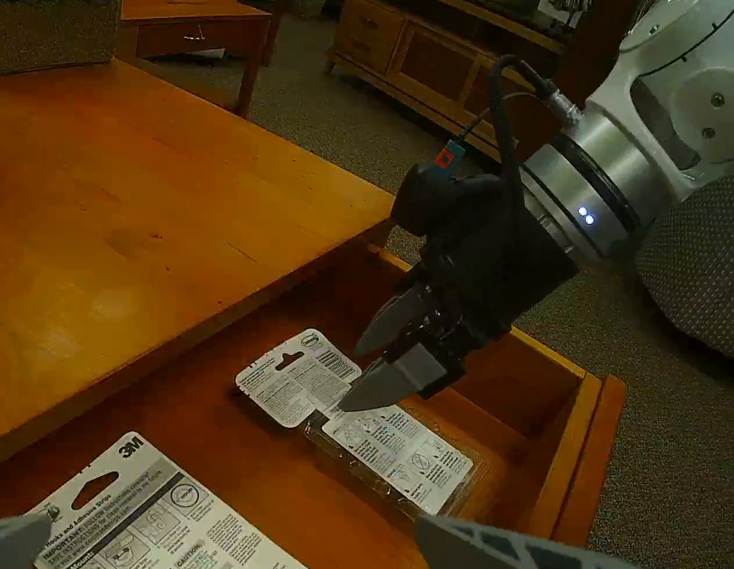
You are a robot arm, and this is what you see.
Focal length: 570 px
**Question:** In this photo, does the spot at pixel 133,365 lie less than 5 in from the point the shot was taken from? (yes/no)
**Answer:** no

**Question:** how far past the spot at pixel 644,409 is the spot at pixel 329,116, depth-wise
Roughly is fine.
**Answer:** 48 in

**Question:** Camera-to-spot at pixel 221,75 range? Roughly is fine.
**Answer:** 110 in

**Question:** distance from camera to the spot at pixel 271,424? Roughly is fine.
**Answer:** 16 in

